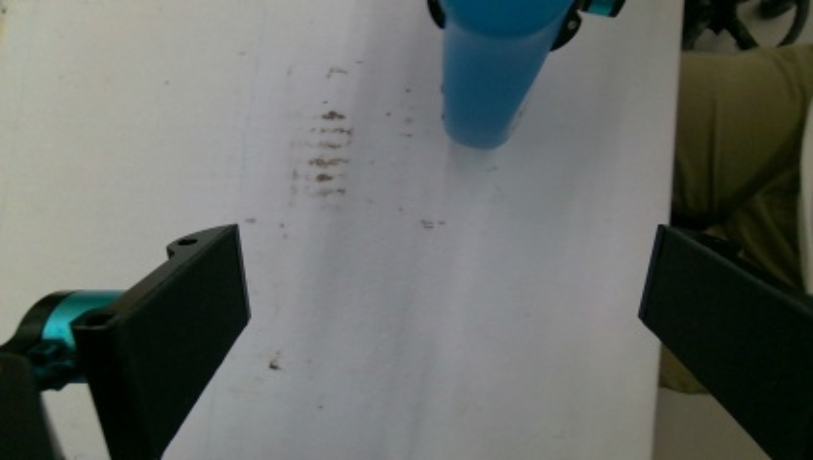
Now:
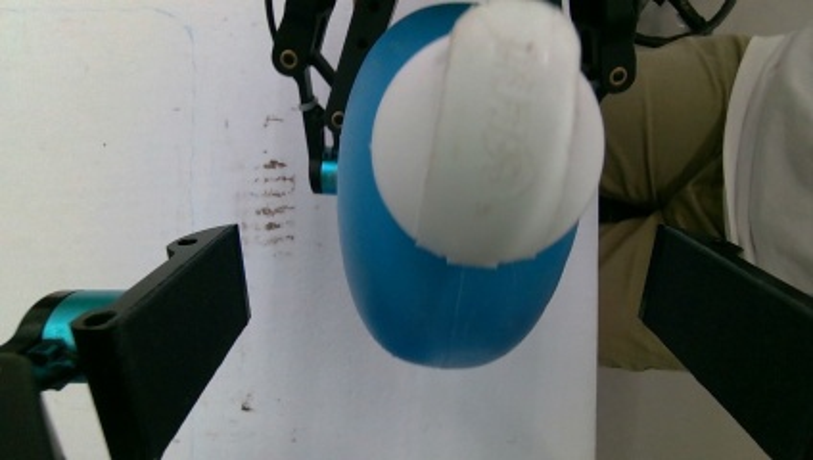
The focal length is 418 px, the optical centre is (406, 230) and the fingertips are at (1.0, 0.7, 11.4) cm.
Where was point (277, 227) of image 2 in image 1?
[328, 179]
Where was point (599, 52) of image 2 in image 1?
out of view
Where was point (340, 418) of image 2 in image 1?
[371, 389]
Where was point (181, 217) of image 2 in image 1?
[233, 160]
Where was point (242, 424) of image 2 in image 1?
[268, 383]
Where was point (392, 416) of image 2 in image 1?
[427, 394]
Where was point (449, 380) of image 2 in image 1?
[489, 362]
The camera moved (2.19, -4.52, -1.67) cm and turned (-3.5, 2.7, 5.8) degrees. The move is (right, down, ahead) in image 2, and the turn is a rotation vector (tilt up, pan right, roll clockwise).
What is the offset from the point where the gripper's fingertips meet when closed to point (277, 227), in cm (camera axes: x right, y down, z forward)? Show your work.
In image 1: (328, 179)
Lens distortion: small
With the camera's turn undone = (328, 179) rotated by (3.5, -2.7, -5.8) degrees = (300, 162)
Disparity in y = 162 - 227 = -65 px
Pixels from centre = 162 - 230 = -68 px
Depth = (focal length * move down - pixels from centre * move ahead) / disparity = (418 * (-4.52) - (-68) * (-1.67)) / (-65) = (-1889.36 - 113.56) / (-65) = -2002.92 / (-65) = 30.8 cm
Right of the camera = (x - centre x) * depth / focal length = (277 - 406) * 30.8 / 418 = -9.5 cm
Down from the camera = (y - centre y) * depth / focal length = (227 - 230) * 30.8 / 418 = -0.2 cm
Offset = (right, down, depth) - fingertips = (-9.5, -0.2, 30.8) - (1.0, 0.7, 11.4) = (-10.5, -0.9, 19.4) cm
Would closing now pinch that exact spot? no
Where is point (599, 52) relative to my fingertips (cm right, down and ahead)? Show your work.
In image 1: out of view, so can't triangulate
Estimated depth ≈ 12.7 cm
Right of the camera = (x - centre x) * depth / focal length = (599 - 406) * 12.7 / 418 = 5.9 cm
Down from the camera = (y - centre y) * depth / focal length = (52 - 230) * 12.7 / 418 = -5.4 cm
Offset = (right, down, depth) - fingertips = (5.9, -5.4, 12.7) - (1.0, 0.7, 11.4) = (4.9, -6.1, 1.3) cm
Would closing now pinch that exact spot? no
